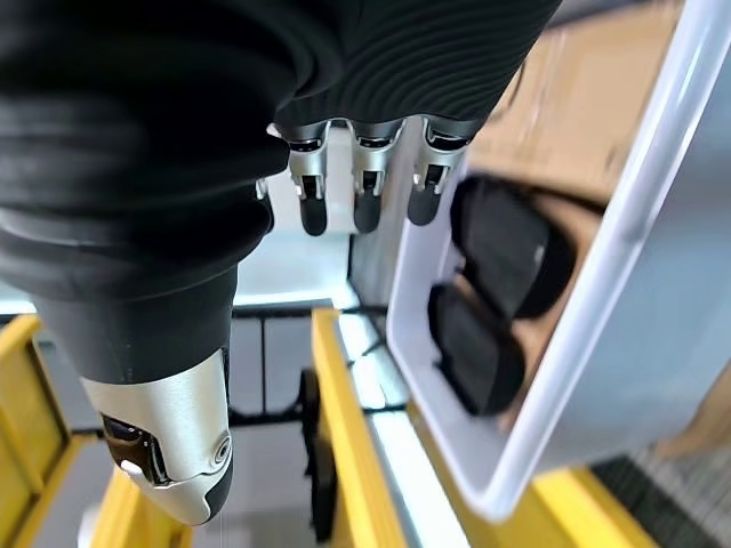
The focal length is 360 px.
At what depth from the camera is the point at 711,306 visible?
34.1 centimetres

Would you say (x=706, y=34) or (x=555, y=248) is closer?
(x=706, y=34)

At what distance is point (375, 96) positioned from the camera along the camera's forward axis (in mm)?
82

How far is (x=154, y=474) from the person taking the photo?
2.99 inches

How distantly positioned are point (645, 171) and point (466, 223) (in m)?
0.303

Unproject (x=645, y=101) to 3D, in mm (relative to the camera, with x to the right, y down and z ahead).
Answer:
(219, -142, 264)

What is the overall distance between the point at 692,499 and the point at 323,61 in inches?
33.24

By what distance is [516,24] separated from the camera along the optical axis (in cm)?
6.7

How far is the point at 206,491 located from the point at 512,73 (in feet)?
0.397

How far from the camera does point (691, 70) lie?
19.6 centimetres

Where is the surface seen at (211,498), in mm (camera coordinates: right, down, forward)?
(-33, 50, 87)

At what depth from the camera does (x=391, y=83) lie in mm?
79

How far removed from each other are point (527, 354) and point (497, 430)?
0.423 feet

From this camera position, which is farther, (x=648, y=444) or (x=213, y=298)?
(x=648, y=444)

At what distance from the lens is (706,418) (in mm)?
451

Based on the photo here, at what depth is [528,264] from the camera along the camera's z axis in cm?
38.5

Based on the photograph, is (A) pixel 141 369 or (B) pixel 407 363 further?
(B) pixel 407 363

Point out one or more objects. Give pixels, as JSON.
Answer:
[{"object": "box", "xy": [594, 308]}]
